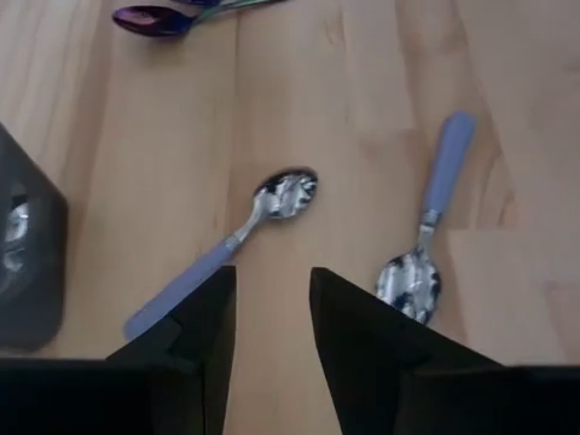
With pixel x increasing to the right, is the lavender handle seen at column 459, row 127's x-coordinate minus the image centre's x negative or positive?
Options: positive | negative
positive
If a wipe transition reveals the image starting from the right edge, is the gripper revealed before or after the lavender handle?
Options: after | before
after
